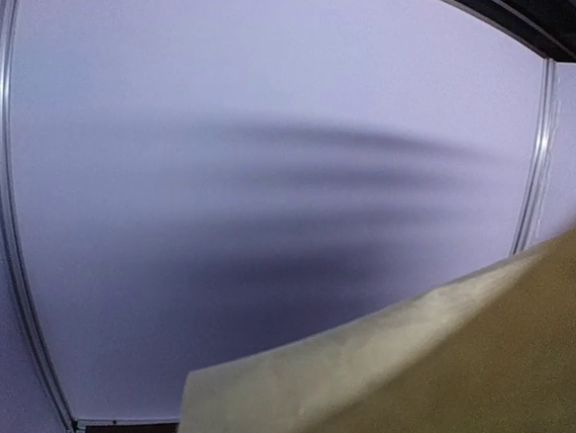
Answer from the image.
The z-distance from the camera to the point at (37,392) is 47.4 cm.
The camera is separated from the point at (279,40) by 49.8 cm.
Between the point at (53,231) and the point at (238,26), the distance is 44.9 cm.
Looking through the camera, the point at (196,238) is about 56.3 cm away.
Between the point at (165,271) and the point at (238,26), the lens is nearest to the point at (238,26).
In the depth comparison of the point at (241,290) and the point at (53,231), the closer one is the point at (53,231).
